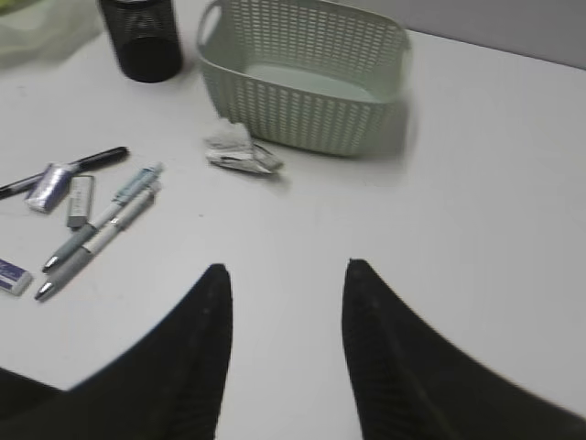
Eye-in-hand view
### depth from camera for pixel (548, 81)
About 58.0 cm.

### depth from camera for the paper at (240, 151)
About 45.2 cm.

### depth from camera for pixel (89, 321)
About 35.8 cm.

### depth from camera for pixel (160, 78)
About 52.3 cm.

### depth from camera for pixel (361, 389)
About 10.2 cm.

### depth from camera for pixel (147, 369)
About 7.2 cm.

